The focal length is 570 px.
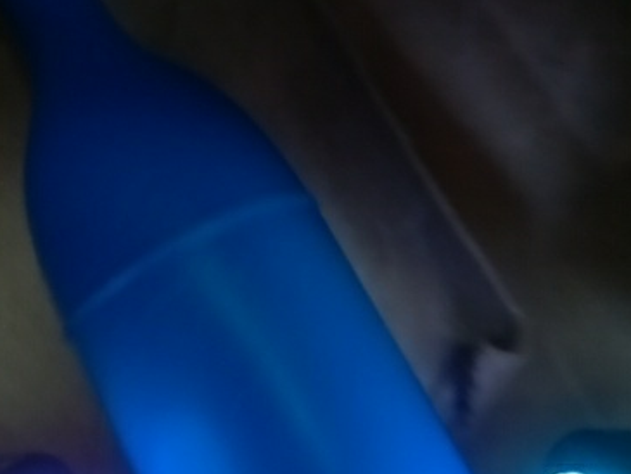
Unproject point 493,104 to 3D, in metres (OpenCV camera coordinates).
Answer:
(0.027, -0.020, 0.090)

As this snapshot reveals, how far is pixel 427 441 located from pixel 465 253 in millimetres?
37

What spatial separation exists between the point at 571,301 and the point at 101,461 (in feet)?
0.254

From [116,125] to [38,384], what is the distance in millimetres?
44

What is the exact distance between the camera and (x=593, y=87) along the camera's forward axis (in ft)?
0.297

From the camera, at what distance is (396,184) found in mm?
89

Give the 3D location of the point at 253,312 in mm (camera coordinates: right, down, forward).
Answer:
(-6, 8, 58)

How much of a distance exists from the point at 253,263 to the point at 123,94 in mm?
26

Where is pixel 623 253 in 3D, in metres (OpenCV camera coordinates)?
(0.049, 0.002, 0.091)

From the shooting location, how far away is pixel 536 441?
0.291 feet

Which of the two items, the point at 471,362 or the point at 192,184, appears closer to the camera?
the point at 192,184

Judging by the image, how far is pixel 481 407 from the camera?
0.088 m

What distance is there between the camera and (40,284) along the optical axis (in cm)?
8.4

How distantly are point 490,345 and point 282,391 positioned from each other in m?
0.045

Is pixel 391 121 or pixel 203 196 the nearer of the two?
pixel 203 196

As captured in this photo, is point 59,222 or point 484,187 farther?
point 484,187

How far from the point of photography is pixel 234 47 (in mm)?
87

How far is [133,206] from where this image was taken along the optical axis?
6.0 centimetres

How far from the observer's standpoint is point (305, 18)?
0.090 meters

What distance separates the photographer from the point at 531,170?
9.1cm
